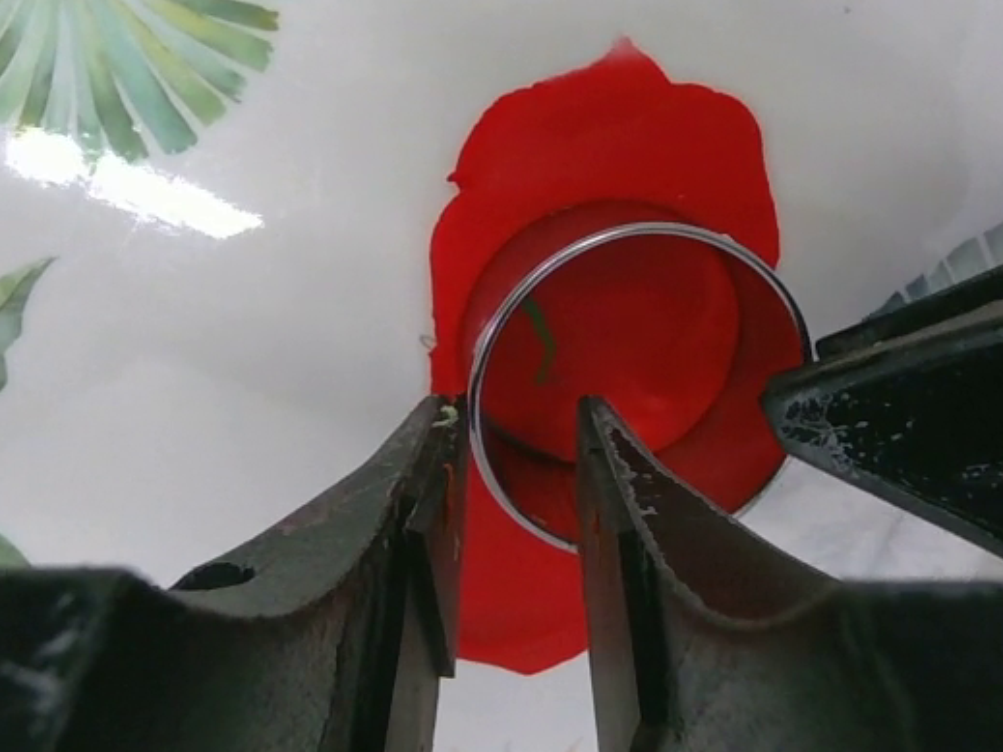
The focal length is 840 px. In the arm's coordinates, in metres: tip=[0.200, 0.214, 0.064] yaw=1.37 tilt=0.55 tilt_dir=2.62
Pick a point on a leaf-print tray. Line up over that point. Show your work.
Leaf-print tray: at (180, 41)
Spot straight below the gripper: (495, 365)
Error right in the image ~ -0.057 m
Error up in the image ~ 0.062 m
Image right, in the arm's axes = (cos(yaw), sin(yaw)) = (cos(1.37), sin(1.37)) = (0.199, 0.980)
Image up, in the arm's axes = (-sin(yaw), cos(yaw)) = (-0.980, 0.199)
Move = error right * image right + error up * image up = -0.057 * (0.199, 0.980) + 0.062 * (-0.980, 0.199) = (-0.072, -0.044) m
New position = tip + move = (0.200, 0.214) + (-0.072, -0.044) = (0.128, 0.170) m
Distance to move = sqrt((-0.072)**2 + (-0.044)**2) = 0.084 m
Lined up already (within 0.02 m)? 0.084 >= 0.02, so no
